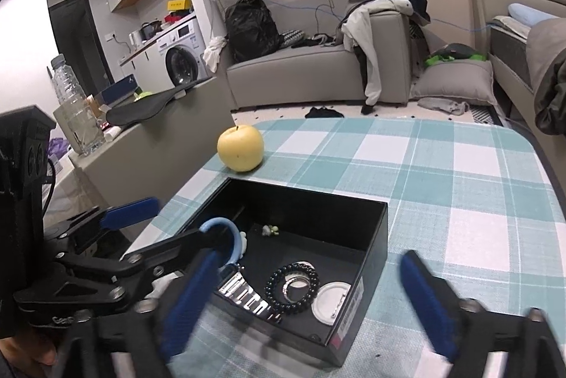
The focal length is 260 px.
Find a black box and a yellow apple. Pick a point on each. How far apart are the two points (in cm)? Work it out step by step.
Black box: at (340, 234), depth ~ 24.2 cm
Yellow apple: at (241, 143), depth ~ 37.0 cm
Gap across the image ~ 17.2 cm
Depth gap = 37.0 - 24.2 = 12.8 cm
Distance = sqrt(gap across the image**2 + depth gap**2) = sqrt(17.2**2 + 12.8**2) = 21.4 cm
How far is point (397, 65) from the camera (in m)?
1.128
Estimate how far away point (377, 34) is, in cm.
104.6
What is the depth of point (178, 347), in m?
0.063
